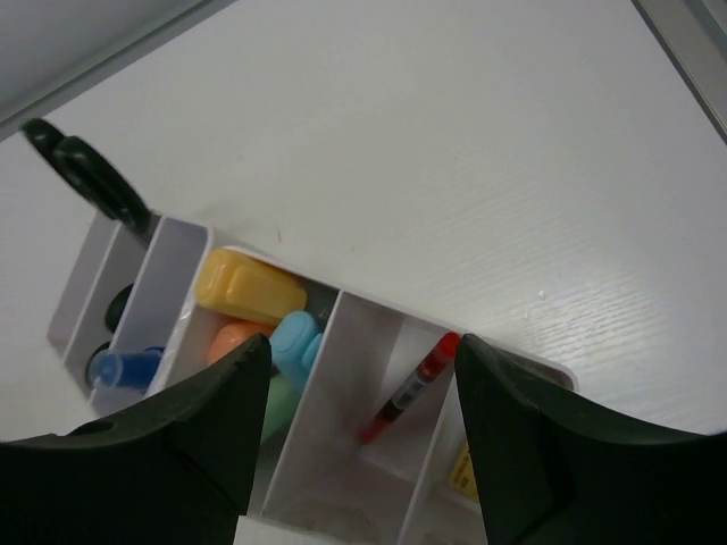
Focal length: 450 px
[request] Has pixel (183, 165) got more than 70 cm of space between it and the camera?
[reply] No
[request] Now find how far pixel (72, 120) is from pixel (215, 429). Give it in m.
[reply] 0.426 m
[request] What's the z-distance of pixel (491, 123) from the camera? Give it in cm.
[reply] 28.8 cm
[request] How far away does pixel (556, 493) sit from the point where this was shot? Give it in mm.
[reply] 71 mm
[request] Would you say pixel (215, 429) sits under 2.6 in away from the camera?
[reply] No
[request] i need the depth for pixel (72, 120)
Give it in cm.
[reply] 40.1 cm
